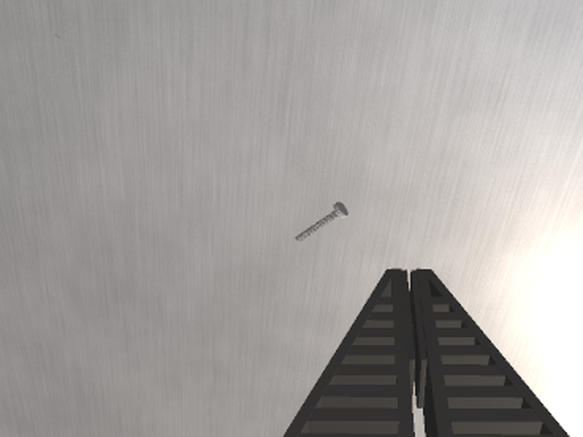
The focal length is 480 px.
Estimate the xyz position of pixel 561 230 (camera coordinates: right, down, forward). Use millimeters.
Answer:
(115, 6, 193)

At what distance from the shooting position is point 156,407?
11.31 inches

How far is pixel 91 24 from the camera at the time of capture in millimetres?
182

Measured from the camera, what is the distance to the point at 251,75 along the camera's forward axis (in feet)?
0.59

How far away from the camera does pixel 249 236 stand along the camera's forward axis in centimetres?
22.0

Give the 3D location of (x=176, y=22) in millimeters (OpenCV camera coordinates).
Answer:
(-40, -71, 176)

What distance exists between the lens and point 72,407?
0.971 ft

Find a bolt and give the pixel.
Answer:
[325,220]

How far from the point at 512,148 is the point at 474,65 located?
1.47 inches

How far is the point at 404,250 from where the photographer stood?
211 millimetres

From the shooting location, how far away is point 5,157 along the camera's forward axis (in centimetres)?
21.8

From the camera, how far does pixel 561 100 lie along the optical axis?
165mm
